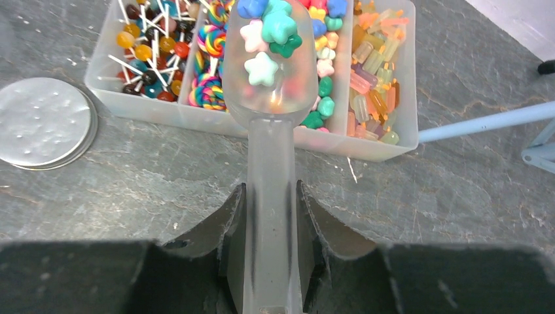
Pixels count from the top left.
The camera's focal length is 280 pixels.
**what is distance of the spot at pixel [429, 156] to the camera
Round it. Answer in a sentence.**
The picture puts the spot at pixel [429, 156] at a depth of 33 cm.

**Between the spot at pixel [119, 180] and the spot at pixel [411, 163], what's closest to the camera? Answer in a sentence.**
Of the spot at pixel [411, 163] and the spot at pixel [119, 180], the one nearer the lens is the spot at pixel [119, 180].

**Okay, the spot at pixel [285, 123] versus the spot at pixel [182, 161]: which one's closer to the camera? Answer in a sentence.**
The spot at pixel [285, 123] and the spot at pixel [182, 161] differ in depth, and the closer of them is the spot at pixel [285, 123].

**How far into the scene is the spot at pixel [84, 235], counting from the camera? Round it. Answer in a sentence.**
The scene depth at the spot at pixel [84, 235] is 24 cm.

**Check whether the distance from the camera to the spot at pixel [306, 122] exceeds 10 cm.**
yes

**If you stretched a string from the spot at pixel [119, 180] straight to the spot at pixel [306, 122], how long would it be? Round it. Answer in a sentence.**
A straight line from the spot at pixel [119, 180] to the spot at pixel [306, 122] would be 18 cm long.

